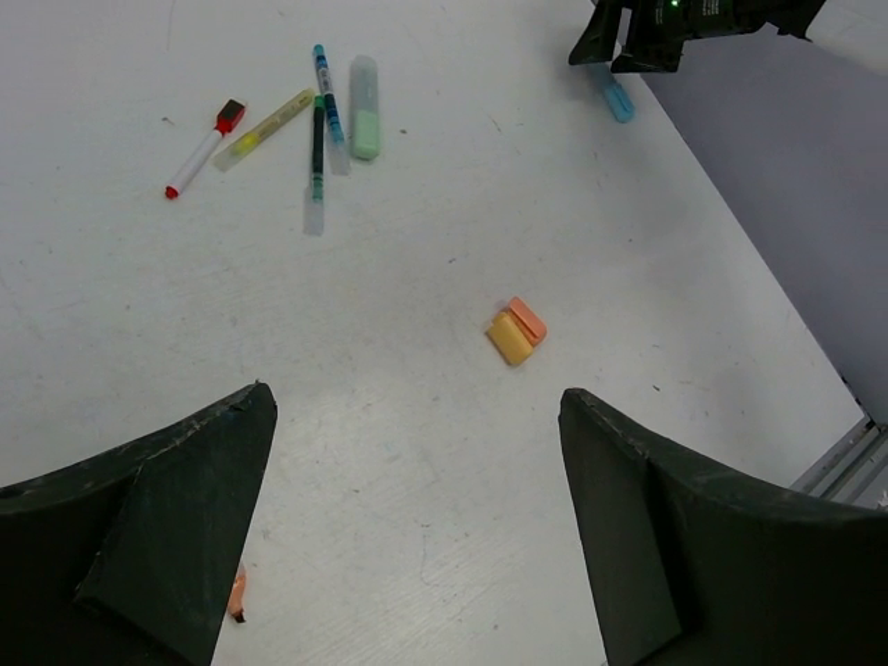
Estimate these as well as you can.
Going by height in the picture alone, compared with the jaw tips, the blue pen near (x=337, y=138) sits higher.
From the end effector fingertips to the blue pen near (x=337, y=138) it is 39.4 centimetres.
